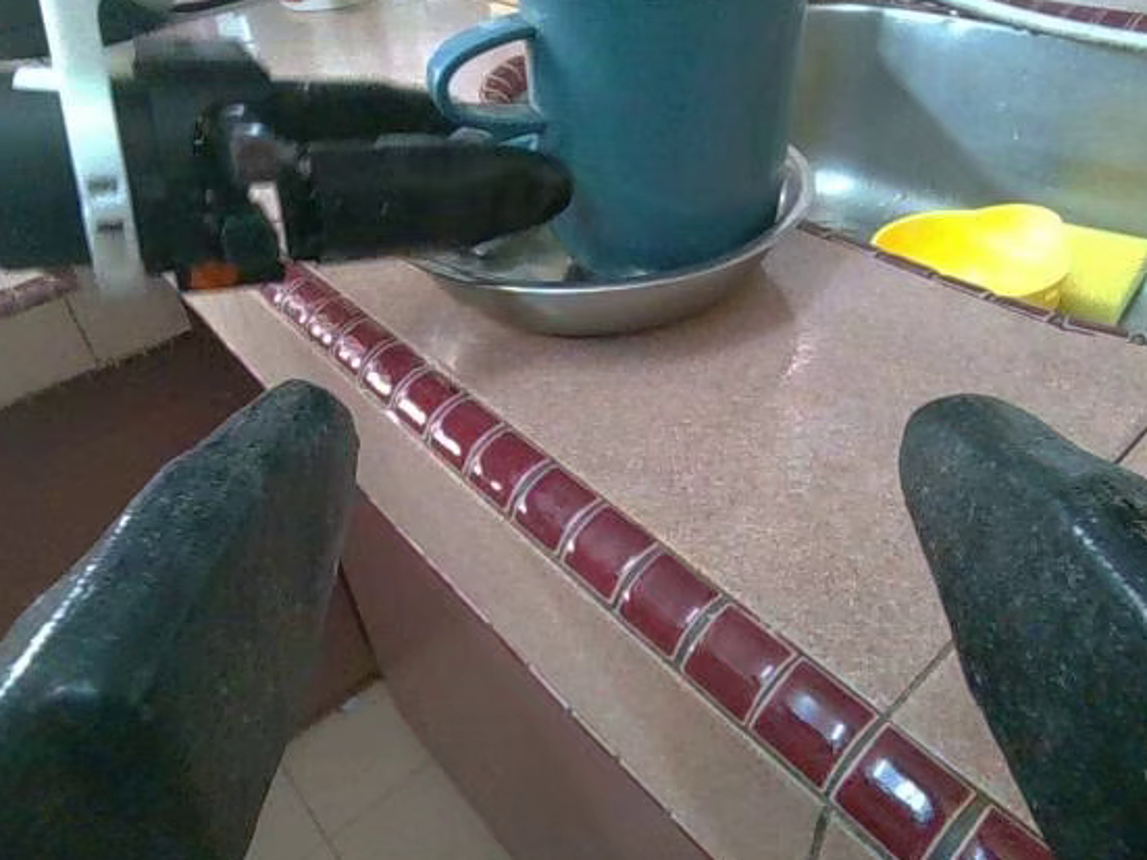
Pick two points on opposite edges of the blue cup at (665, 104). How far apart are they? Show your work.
Real size ≈ 10.3 cm
Opposite edges: (438, 104), (792, 104)
Size in the image = 792 - 438 = 354 px
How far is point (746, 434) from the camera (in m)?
0.222
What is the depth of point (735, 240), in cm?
25.8
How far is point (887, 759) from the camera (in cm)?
15.2
